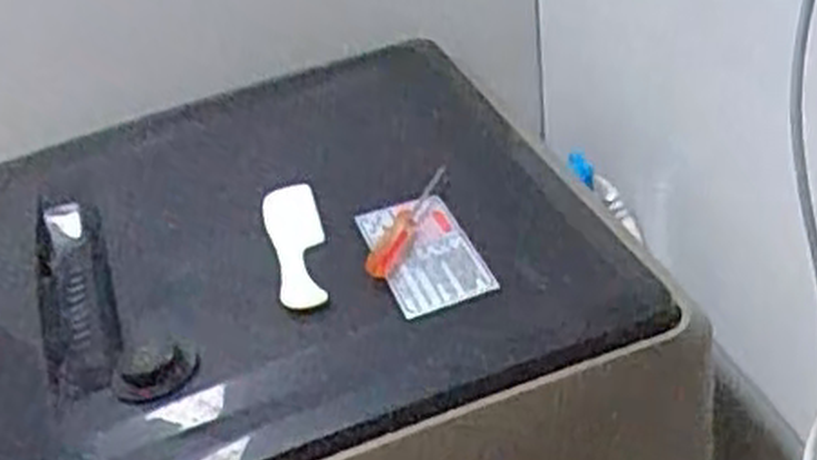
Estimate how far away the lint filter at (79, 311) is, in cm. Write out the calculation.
Endpoints: (62, 203), (90, 394)
Actual span ≈ 13.7 cm
Span in pixels = √((90 − 62)² + (394 − 203)²) = 193 px
Focal length ≈ 1040 px
Depth = focal length × actual span ÷ span in pixels = 1040 × 13.7 ÷ 193 = 73.8 cm
